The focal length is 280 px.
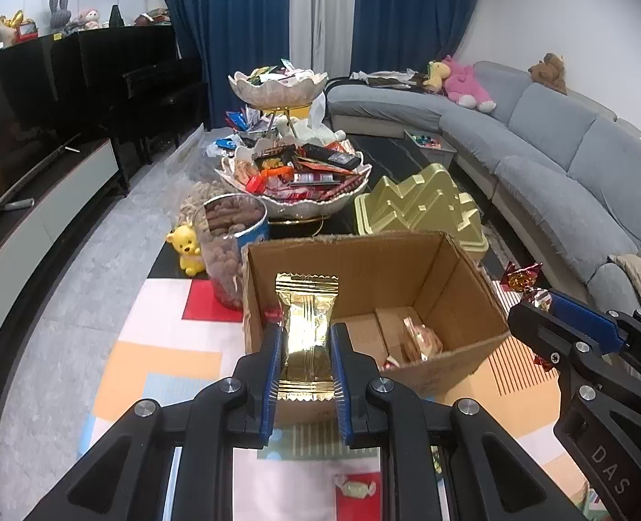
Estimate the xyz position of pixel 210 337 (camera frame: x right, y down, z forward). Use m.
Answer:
(-0.152, 0.108, 0.363)

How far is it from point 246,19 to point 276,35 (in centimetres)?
30.1

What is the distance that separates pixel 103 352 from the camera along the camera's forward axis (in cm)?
70.7

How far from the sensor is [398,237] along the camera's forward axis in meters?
0.304

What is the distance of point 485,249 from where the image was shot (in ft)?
1.232

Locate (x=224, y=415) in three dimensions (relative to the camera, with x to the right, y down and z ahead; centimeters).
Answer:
(-2.6, 4.3, 6.6)

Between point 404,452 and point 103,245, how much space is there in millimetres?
1492

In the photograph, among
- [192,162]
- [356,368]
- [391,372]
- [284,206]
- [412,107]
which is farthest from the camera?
[412,107]

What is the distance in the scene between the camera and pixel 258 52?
188.5 centimetres

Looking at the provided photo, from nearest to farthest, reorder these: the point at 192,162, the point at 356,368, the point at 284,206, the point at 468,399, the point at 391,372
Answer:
the point at 468,399 → the point at 356,368 → the point at 391,372 → the point at 284,206 → the point at 192,162

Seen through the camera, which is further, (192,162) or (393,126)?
(393,126)

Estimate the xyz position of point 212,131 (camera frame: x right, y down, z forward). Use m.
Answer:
(-0.946, -1.151, 2.215)

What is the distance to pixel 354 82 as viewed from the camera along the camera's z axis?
5.865ft

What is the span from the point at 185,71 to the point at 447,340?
2.402 meters

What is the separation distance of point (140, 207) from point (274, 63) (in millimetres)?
1645

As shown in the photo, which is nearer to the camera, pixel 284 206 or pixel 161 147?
pixel 284 206

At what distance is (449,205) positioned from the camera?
14.32 inches

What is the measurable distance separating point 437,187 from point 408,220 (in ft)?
0.203

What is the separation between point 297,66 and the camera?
201.0 centimetres

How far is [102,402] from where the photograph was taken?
263 millimetres

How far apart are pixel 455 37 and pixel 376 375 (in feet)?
9.860

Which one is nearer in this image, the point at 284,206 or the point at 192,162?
the point at 284,206

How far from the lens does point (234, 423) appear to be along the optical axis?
6.6cm
